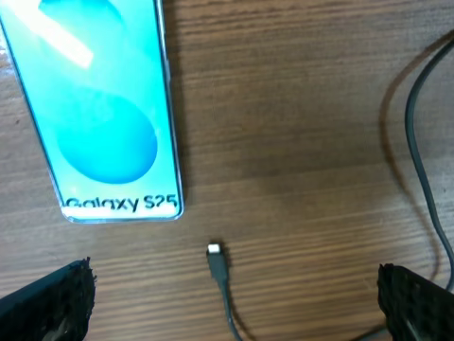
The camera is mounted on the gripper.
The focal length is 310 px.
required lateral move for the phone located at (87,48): Left.
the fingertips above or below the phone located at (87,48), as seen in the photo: Below.
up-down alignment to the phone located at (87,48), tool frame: 6.1 cm up.
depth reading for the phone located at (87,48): 13.7 cm.
